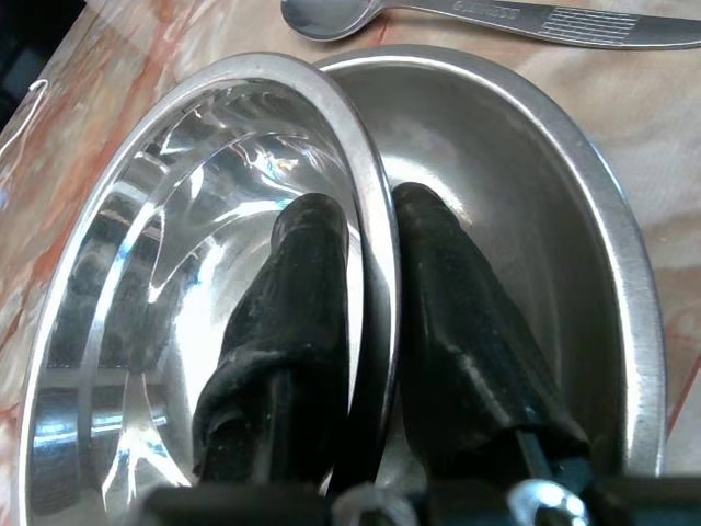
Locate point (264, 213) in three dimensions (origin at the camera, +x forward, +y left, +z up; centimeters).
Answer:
(15.0, 2.9, 1.5)

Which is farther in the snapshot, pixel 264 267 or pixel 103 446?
pixel 103 446

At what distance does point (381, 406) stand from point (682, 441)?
0.191 ft

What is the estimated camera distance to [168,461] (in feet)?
0.47

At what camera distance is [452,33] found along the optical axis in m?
0.16

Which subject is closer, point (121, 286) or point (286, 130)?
point (286, 130)

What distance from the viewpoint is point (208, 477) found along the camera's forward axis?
64mm

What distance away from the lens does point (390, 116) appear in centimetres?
13.7

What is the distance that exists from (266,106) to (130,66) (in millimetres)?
362

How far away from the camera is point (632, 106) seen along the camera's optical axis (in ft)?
0.37

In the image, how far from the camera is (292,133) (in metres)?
0.12

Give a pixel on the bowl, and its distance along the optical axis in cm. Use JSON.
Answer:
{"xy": [198, 252], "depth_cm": 16.1}

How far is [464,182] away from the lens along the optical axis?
126 millimetres

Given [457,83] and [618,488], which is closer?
[618,488]

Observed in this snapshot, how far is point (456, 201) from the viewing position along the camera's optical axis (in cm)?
13.0

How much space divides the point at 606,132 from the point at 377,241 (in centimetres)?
8.1

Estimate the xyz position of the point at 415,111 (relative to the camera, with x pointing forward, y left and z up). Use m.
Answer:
(0.131, -0.019, 0.044)
